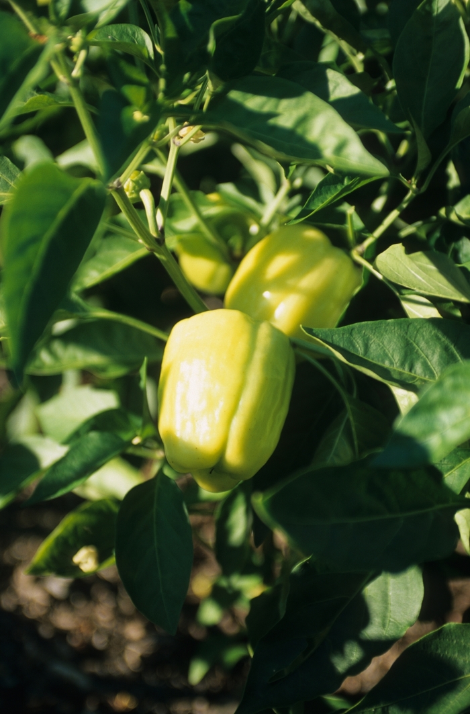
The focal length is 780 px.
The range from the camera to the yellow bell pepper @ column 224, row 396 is 408 mm.
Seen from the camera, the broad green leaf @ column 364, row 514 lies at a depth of 363 mm.
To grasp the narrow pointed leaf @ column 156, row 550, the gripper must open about 43 mm.
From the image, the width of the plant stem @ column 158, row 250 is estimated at 7 mm.
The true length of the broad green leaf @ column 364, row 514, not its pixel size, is 93 mm.
